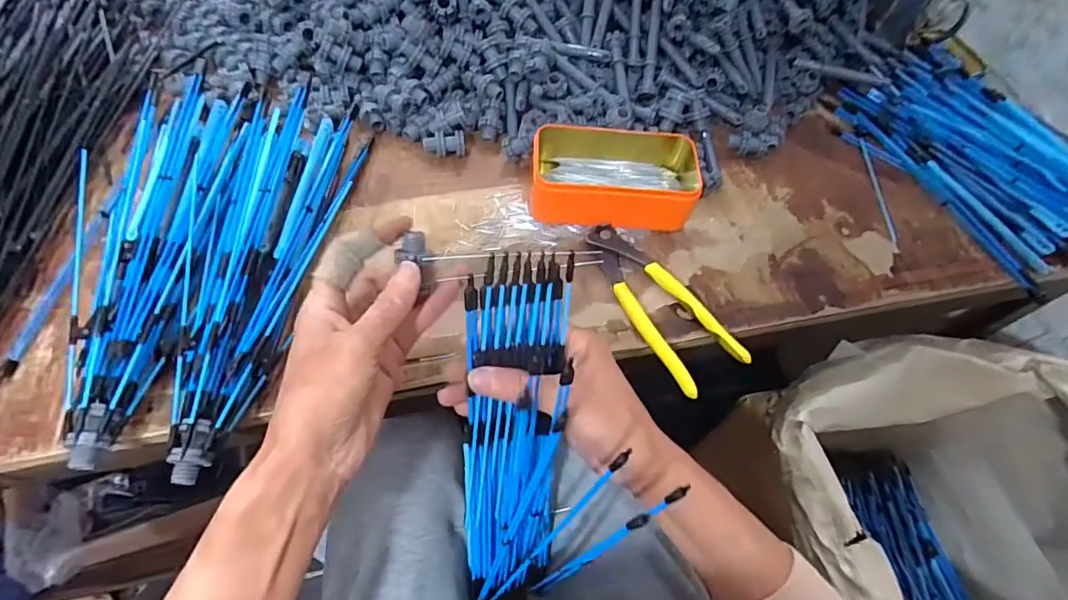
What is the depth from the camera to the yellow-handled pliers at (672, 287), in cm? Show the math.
Edge pixels: (585, 238), (696, 387)
Real size across the view ≈ 15.2 cm
Apparent size = sqrt((696 - 585)^2 + (387 - 238)^2) = 186 px
Focal length ≈ 530 px
Distance = focal length * real size / apparent size = 530 * 15.2 / 186 = 43.3 cm
